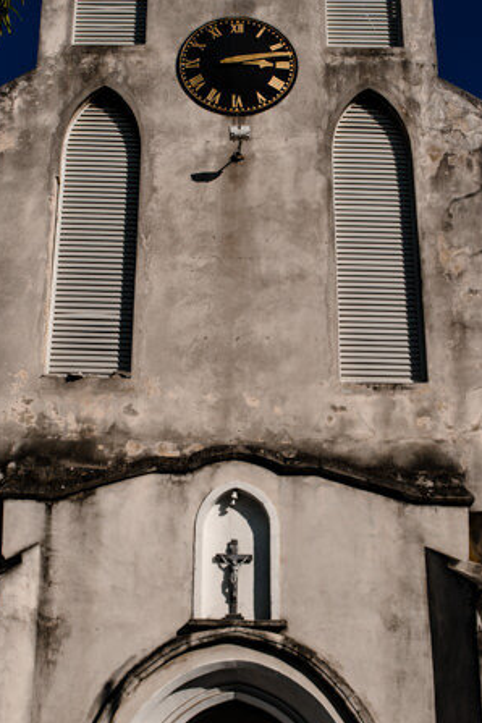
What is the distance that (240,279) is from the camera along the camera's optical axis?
13.0m

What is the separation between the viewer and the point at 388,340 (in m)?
13.0

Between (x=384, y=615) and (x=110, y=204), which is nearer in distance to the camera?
(x=384, y=615)

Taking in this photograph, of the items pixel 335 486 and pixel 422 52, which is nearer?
pixel 335 486

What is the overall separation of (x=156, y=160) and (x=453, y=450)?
5.04 m

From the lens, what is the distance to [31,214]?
13.4m

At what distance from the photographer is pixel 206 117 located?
45.9 feet

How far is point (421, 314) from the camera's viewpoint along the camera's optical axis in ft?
42.9

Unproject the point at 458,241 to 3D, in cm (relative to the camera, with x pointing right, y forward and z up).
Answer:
(260, 1342, 143)

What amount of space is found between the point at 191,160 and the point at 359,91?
7.75ft

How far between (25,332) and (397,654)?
5.47 metres

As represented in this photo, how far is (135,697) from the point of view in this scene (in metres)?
10.8

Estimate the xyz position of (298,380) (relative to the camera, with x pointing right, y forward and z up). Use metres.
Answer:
(0.65, 12.52, -0.22)

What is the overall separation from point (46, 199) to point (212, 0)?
3631mm

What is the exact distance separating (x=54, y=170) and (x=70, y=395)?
3033 millimetres

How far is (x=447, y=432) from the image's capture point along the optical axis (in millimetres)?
12350

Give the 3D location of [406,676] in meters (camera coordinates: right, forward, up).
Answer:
(1.64, 10.90, -3.12)

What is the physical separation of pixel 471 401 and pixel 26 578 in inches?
206

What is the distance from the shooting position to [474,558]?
11.7 meters

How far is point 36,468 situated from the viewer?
11963 mm

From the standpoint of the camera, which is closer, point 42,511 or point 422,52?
point 42,511
